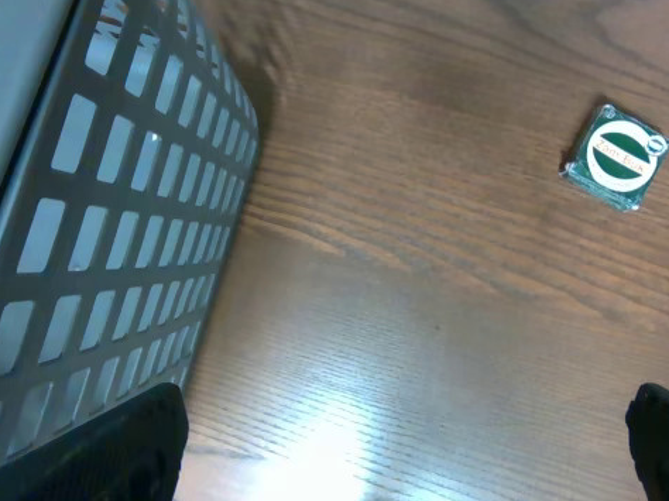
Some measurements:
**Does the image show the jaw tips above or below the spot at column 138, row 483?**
above

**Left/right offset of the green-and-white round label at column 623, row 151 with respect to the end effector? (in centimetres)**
right 17.2 cm

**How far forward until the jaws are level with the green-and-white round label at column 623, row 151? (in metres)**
0.284 m

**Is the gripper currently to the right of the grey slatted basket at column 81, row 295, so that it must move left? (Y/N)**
Y

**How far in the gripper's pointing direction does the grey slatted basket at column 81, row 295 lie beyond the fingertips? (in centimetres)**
8.8 cm

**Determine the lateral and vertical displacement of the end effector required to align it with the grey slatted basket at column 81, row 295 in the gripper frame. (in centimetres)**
left 13.1 cm; down 2.7 cm

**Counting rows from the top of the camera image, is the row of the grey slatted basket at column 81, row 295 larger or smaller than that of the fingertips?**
smaller

